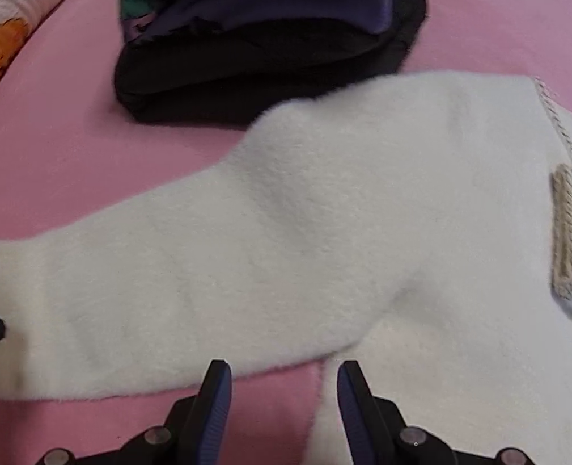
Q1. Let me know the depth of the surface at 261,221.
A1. 25.5 centimetres

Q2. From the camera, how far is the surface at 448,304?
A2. 21.8 centimetres

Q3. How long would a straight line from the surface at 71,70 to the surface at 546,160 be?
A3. 57.0 centimetres

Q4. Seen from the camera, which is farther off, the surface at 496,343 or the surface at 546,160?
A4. the surface at 546,160

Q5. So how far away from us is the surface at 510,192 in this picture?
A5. 24.4 centimetres

